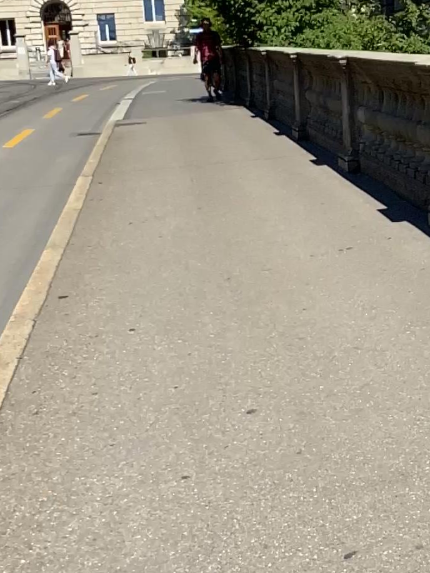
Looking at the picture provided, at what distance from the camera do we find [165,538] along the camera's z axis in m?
2.86

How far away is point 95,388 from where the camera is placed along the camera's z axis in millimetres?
4118

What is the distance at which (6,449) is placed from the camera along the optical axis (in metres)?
3.67

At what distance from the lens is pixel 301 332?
14.9 feet

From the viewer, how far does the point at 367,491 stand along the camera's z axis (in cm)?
299

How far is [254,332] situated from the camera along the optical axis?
15.1ft

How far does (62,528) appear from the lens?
9.80ft

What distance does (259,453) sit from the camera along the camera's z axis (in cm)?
336

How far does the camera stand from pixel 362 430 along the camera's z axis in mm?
3443
